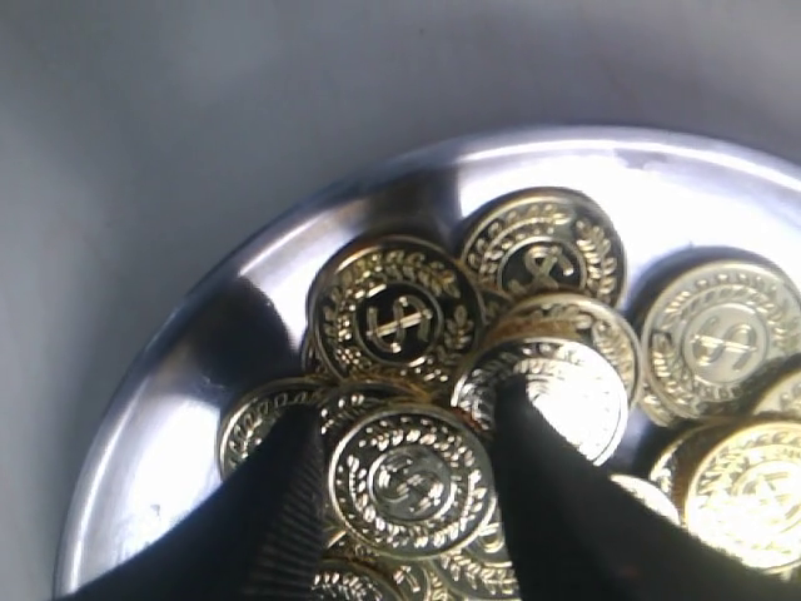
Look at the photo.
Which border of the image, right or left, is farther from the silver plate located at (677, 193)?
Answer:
left
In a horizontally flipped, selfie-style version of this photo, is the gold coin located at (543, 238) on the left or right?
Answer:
left
